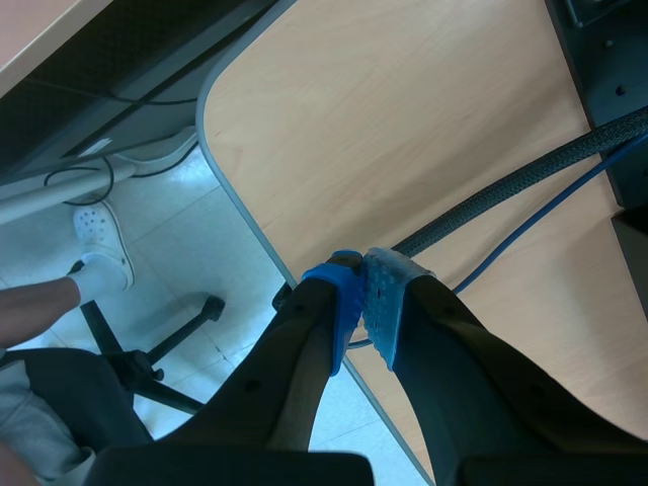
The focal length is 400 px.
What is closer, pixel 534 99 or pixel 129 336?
pixel 534 99

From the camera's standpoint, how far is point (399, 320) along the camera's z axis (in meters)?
0.11

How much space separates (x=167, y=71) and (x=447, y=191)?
40.9 cm

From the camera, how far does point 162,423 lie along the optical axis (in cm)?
139.0

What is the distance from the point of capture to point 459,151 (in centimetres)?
28.2

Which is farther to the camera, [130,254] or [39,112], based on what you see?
[130,254]

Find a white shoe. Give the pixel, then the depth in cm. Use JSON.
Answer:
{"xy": [102, 238], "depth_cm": 113.1}

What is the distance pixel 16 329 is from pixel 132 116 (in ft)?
1.79

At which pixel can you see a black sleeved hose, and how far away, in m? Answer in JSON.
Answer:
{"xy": [506, 193], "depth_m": 0.255}

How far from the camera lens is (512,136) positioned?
27.3cm

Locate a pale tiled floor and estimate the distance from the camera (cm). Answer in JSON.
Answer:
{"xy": [173, 263], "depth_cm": 119.9}

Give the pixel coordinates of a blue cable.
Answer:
(543,212)

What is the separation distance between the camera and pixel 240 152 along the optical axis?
303 millimetres

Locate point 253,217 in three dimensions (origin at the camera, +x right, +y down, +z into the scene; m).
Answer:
(-0.060, -0.027, 0.325)

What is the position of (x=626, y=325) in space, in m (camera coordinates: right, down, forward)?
(0.237, 0.060, 0.312)

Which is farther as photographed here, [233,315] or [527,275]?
[233,315]

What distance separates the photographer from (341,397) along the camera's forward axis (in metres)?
1.23

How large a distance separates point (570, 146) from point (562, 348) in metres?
0.18

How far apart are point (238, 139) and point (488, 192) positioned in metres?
0.18

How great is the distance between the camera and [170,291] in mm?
1238

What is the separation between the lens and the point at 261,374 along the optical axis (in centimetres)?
7.0
